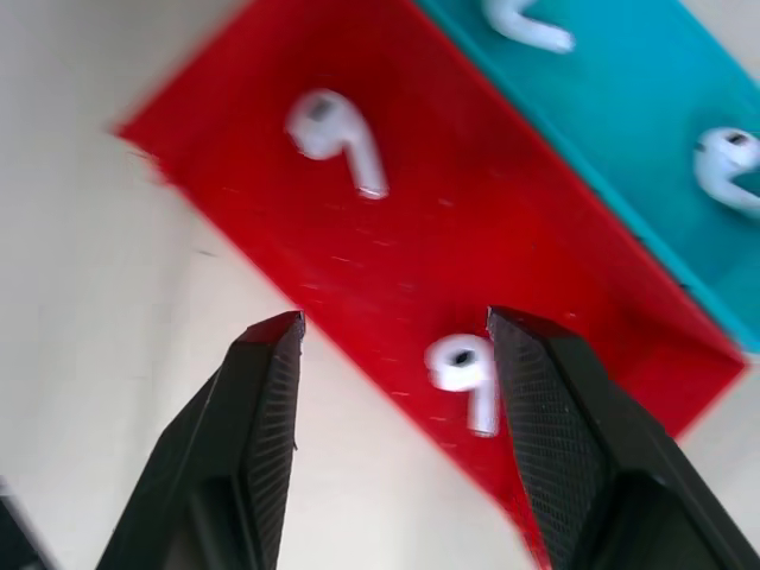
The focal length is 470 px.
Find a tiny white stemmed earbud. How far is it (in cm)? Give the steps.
Position in the image: (727, 153)
Opposite edges: (727, 128), (727, 206)
Span in the image = 206 − 128 = 78 px
True span ≈ 2.4 cm
Depth = focal length × true span / span in the image = 470 × 2.4 / 78 = 14.5 cm
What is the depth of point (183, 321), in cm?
15.3
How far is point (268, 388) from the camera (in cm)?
7.0
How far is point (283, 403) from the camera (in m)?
0.078
